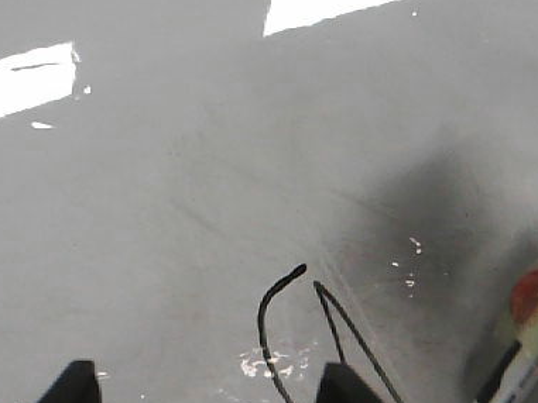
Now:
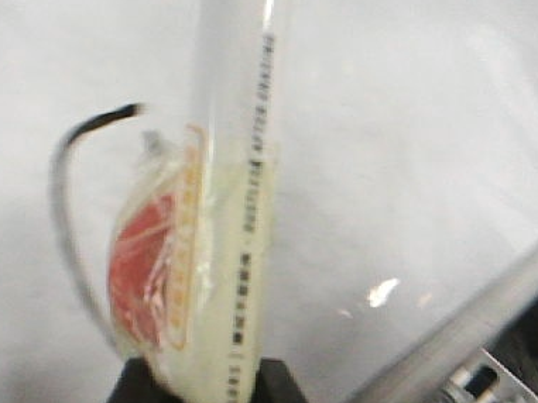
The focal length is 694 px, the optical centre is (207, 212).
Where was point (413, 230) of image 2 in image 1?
out of view
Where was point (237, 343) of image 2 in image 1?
moved
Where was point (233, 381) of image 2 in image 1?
moved
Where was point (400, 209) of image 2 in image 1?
hidden
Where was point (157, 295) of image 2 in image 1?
out of view
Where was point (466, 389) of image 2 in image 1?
out of view
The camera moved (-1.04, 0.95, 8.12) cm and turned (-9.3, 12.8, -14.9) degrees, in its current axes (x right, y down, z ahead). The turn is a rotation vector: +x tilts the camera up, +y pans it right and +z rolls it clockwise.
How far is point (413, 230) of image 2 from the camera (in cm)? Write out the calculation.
In image 1: out of view, so can't triangulate
Estimated depth ~ 29.0 cm
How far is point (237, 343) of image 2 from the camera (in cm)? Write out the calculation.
In image 1: it moved, so can't triangulate
Estimated depth ~ 10.1 cm
